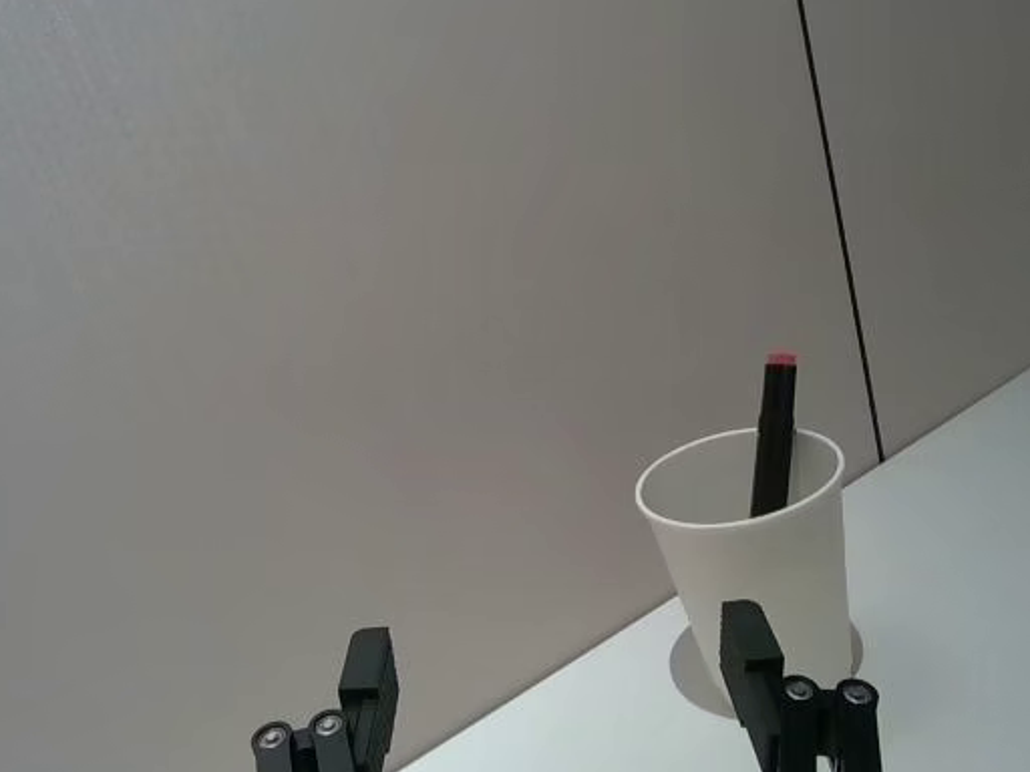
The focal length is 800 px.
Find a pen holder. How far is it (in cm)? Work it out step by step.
Location: (779, 559)
Opposite edges: (667, 563), (844, 556)
Apparent size = √((844 - 667)² + (563 - 556)²) = 177 px
True size ≈ 7.1 cm
Distance = focal length · true size / apparent size = 800 · 7.1 / 177 = 32.1 cm
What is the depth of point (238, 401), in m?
0.332
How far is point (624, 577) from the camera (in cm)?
43.8
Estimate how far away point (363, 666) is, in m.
0.165
